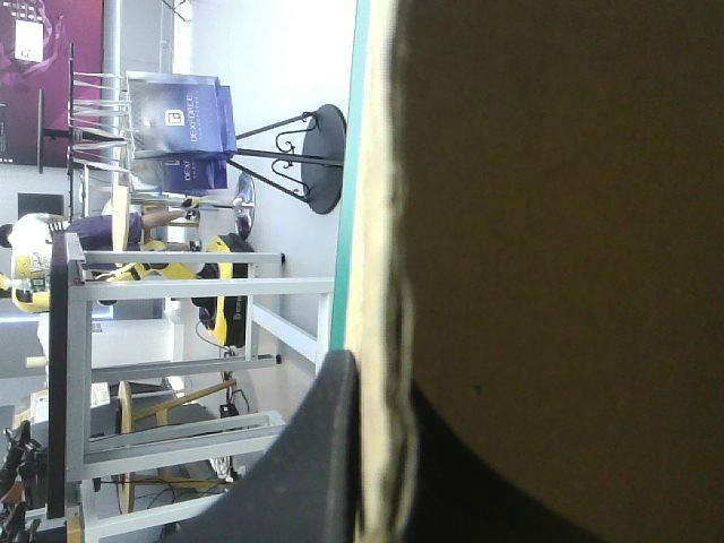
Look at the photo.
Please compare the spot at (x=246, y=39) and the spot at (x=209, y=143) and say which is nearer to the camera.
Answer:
the spot at (x=209, y=143)
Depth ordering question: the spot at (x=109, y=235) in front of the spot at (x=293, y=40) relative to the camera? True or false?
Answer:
false
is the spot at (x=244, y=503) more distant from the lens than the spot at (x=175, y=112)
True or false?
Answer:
false
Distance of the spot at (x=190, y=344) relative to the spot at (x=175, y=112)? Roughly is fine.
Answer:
~7 feet
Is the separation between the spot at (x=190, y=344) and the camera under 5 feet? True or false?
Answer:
false
